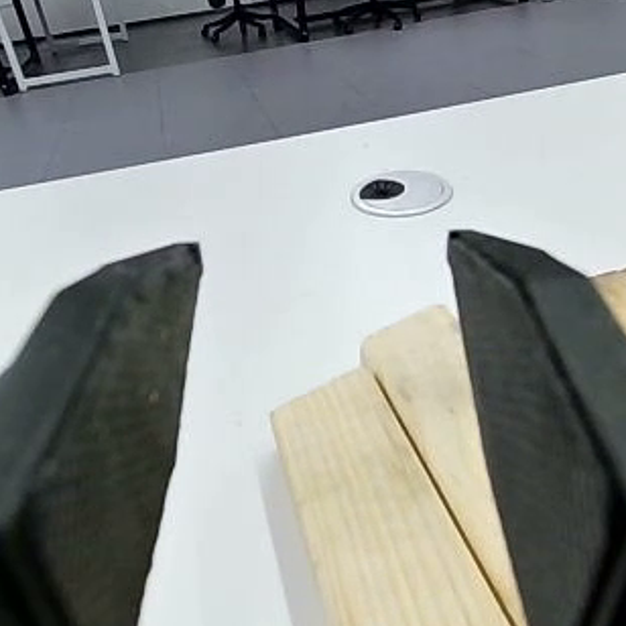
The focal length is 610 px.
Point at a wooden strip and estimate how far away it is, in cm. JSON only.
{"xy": [413, 610], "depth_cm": 14.3}
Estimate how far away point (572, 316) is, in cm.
6.7
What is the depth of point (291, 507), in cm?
18.6
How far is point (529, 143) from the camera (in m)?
0.436
